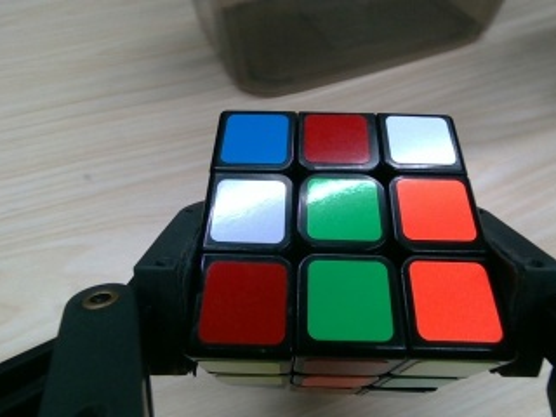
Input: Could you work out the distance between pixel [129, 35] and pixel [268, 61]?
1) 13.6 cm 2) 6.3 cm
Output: 1
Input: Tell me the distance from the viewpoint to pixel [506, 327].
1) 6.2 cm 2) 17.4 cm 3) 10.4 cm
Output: 1
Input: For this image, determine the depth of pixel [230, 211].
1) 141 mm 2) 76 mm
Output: 2
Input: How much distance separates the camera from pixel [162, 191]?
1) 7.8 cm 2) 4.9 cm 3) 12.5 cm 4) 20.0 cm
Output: 4
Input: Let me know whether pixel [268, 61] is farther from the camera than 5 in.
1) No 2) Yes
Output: 2
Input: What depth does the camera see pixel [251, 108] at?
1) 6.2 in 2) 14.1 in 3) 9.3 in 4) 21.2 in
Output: 3
